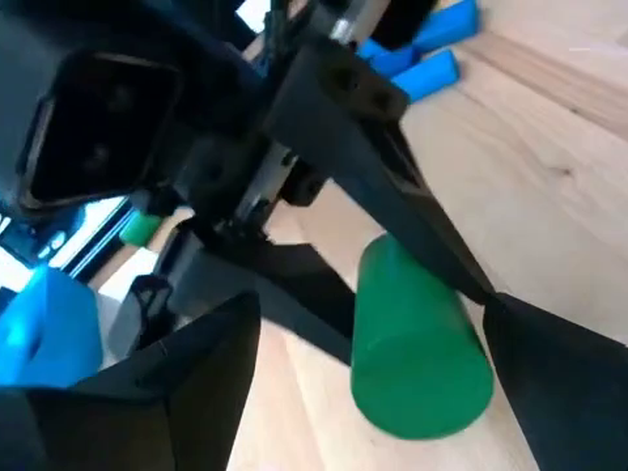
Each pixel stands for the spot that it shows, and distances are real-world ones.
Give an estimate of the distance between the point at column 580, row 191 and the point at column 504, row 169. 0.046 metres
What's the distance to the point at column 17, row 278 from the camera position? 2.799 metres
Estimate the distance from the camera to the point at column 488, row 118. 0.279 metres
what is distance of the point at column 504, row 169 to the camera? 0.253 metres
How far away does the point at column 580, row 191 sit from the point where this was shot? 0.217 metres
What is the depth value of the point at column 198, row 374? 0.069 metres
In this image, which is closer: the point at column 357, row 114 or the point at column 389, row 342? the point at column 389, row 342
